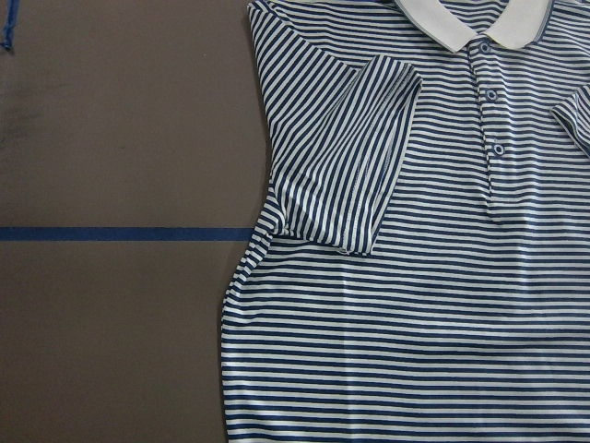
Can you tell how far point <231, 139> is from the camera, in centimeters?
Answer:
34.4cm
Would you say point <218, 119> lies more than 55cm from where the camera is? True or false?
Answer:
false
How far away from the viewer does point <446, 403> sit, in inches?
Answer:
12.1in
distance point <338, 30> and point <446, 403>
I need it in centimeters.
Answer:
31.9cm
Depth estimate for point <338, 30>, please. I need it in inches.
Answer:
15.1in
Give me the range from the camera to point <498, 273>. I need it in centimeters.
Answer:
33.6cm
